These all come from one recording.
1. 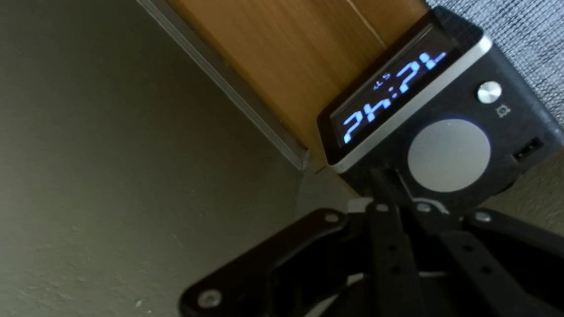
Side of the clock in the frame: right.
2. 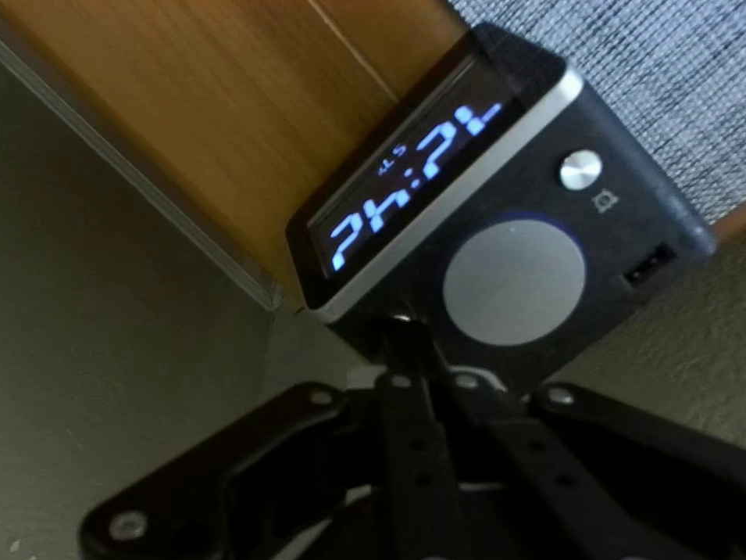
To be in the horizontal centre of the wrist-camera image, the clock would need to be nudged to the left.
